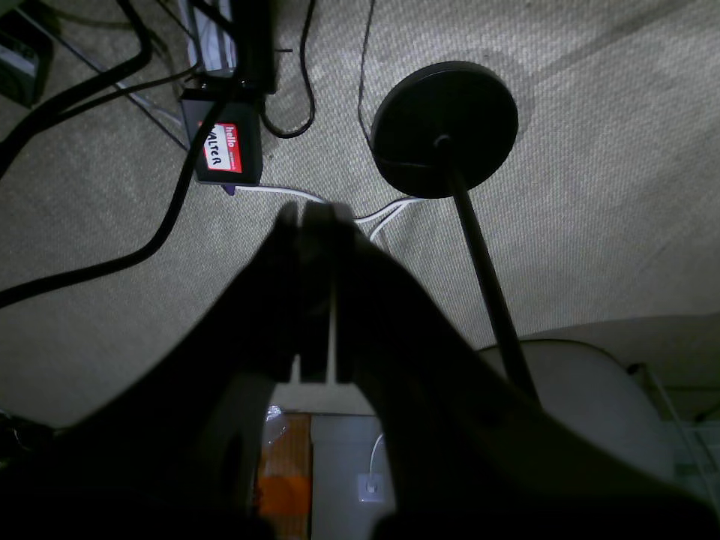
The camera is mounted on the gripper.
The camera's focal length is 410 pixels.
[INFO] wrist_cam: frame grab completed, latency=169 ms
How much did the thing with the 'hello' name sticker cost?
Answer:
I can't tell its price from a photo.
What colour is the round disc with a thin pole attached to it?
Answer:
The round disc is black.
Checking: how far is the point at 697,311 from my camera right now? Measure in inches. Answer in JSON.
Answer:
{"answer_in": 42}
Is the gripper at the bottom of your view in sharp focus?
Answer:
No, the gripper looks dark and blurry.
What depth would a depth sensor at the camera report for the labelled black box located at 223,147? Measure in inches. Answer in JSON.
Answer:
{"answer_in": 21}
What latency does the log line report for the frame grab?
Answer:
The log line reports a latency of 169 ms.
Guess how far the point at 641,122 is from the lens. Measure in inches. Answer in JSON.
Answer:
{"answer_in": 26}
